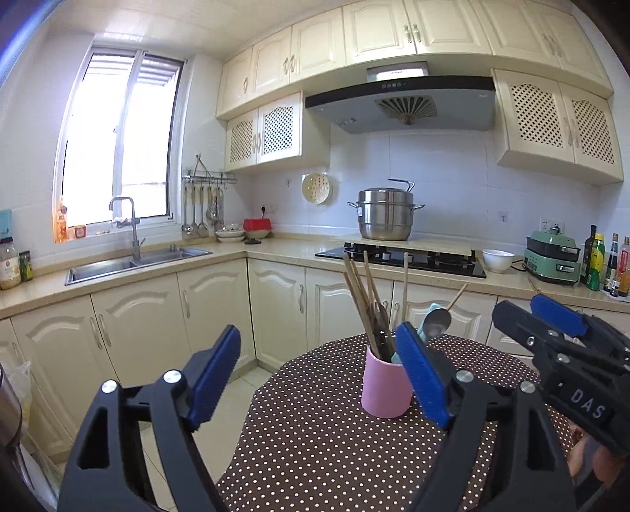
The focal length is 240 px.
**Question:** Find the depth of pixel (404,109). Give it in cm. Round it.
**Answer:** 96 cm

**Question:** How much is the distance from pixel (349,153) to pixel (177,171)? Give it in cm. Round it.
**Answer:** 118 cm

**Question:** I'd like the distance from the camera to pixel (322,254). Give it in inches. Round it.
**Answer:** 44 in

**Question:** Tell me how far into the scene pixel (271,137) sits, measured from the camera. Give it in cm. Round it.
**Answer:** 138 cm

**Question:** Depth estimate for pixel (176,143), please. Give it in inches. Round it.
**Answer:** 53 in

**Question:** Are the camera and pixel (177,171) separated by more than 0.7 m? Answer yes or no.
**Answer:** yes

